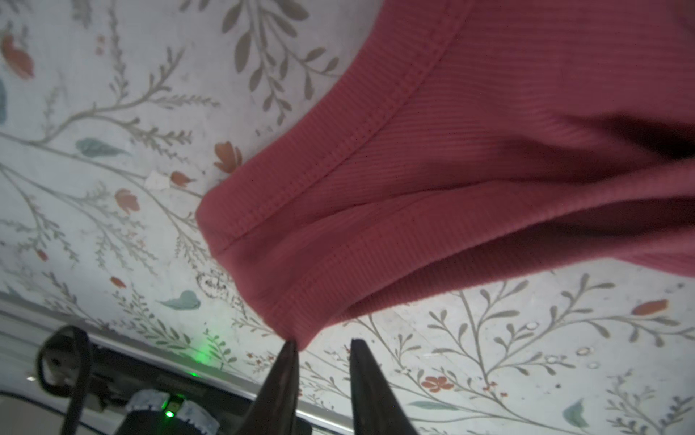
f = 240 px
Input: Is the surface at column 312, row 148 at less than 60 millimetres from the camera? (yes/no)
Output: no
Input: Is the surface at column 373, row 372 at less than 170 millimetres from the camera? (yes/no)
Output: yes
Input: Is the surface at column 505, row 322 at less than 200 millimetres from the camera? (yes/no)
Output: yes
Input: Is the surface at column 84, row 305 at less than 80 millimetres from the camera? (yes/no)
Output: no
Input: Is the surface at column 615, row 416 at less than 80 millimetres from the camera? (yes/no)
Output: no
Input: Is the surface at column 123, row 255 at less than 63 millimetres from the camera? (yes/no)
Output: no
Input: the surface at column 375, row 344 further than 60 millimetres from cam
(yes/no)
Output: yes
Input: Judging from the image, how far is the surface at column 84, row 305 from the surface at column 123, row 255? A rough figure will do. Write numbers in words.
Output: sixty-five millimetres
